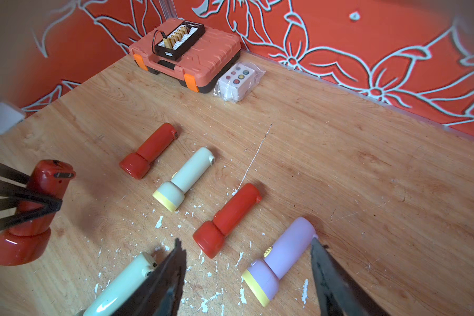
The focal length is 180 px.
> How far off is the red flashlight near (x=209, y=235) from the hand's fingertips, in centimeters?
18.6cm.
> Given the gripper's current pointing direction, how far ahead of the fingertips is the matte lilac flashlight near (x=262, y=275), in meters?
0.080m.
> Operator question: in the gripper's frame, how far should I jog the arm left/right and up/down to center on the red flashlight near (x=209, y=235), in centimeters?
Left: 5.7cm / down: 12.9cm.
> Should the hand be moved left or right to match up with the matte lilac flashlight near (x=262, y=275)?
Right.
